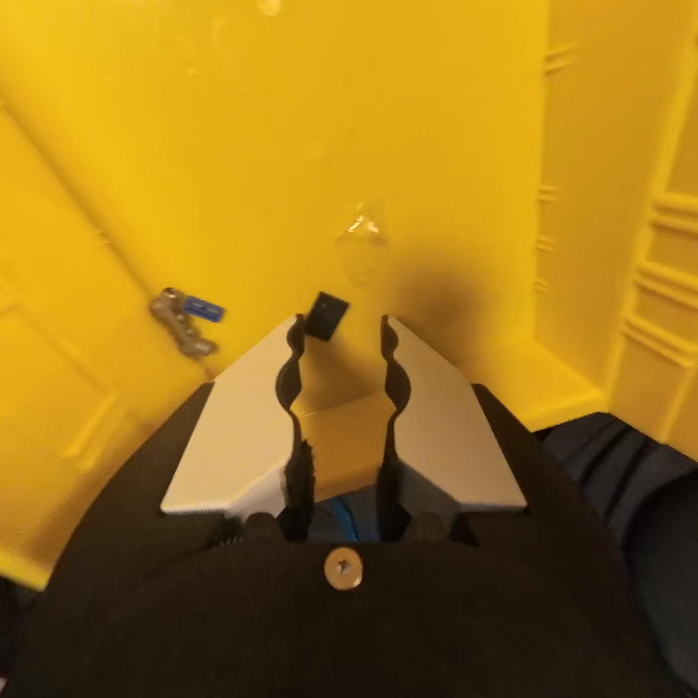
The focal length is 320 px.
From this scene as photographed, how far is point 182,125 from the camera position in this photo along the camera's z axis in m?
0.114

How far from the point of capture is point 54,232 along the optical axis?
10.9 centimetres

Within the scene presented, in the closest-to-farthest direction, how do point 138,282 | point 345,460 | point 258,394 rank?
point 258,394 < point 138,282 < point 345,460

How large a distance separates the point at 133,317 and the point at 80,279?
0.078 feet

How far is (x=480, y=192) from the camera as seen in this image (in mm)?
143

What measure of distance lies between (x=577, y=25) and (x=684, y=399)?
0.453 feet

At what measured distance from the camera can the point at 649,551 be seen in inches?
10.46

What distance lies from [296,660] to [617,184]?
16.1cm

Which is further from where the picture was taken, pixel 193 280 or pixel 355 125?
pixel 193 280

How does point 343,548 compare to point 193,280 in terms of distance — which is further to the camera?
point 193,280

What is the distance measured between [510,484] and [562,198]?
131 mm

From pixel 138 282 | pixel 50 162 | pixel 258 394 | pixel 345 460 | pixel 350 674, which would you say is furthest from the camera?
pixel 345 460

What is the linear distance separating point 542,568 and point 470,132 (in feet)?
0.481

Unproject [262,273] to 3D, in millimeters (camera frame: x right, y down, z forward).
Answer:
(-40, -35, 148)

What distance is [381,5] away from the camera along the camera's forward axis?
4.15 inches

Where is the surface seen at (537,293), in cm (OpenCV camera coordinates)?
(10.3, -3.1, 17.5)

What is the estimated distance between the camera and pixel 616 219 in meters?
0.120

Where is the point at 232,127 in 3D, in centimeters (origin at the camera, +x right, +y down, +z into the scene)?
(-4.3, -8.1, 11.7)

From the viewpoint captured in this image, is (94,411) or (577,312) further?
(577,312)

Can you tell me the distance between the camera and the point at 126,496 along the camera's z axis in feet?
0.209

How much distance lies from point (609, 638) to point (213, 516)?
0.066 meters

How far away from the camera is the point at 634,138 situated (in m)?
0.105

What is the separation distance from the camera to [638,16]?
92mm
